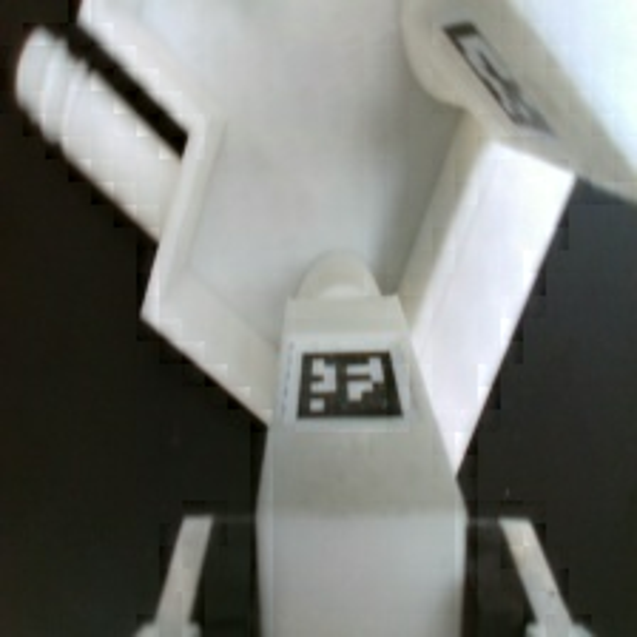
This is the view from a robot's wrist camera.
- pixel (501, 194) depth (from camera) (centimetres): 12.0
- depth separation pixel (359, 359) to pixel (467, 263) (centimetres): 3.4
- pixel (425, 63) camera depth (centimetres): 12.3
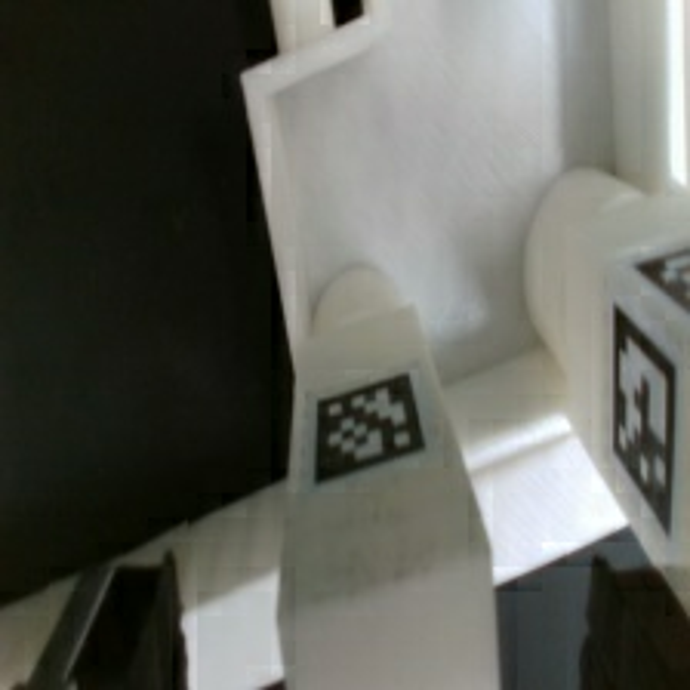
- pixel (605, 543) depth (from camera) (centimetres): 17.3
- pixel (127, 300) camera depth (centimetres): 15.1
